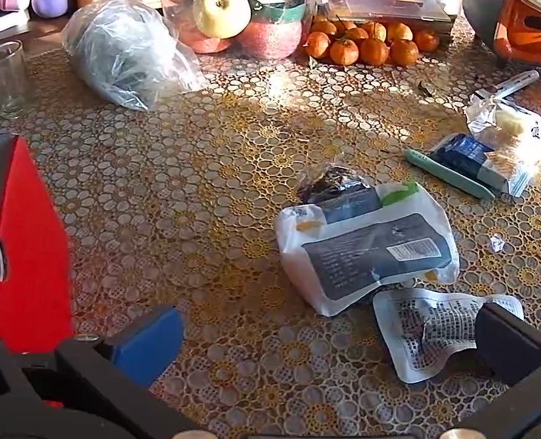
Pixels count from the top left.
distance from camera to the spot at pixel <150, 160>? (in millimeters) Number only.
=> 417
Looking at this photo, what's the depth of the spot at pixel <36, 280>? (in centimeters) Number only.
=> 25.0
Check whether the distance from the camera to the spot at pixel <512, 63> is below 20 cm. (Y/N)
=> N
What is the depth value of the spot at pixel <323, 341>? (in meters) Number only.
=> 0.292
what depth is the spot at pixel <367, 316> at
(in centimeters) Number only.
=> 30.4
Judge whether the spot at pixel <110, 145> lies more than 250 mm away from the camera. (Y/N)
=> Y
